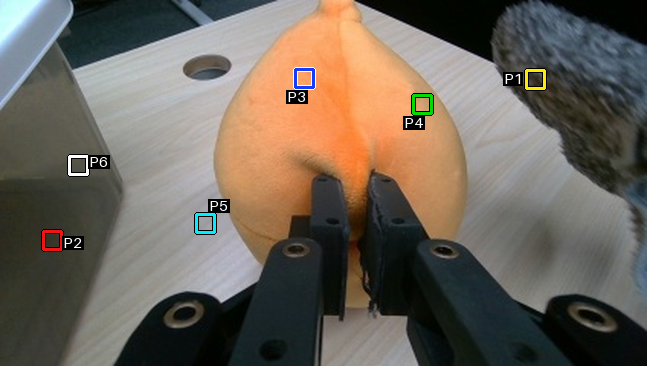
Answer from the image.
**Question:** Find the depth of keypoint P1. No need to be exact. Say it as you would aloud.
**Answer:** Fourteen centimetres

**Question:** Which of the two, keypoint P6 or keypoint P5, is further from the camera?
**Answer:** Keypoint P5

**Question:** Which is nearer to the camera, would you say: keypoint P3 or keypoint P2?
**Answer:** Keypoint P3

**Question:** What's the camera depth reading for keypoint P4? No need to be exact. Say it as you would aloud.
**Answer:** Twelve centimetres

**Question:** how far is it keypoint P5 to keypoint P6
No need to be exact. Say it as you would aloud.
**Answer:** Eight centimetres

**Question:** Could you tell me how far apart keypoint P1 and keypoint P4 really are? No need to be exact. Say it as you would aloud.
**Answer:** Six centimetres

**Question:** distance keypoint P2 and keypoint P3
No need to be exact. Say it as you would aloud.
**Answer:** Fifteen centimetres

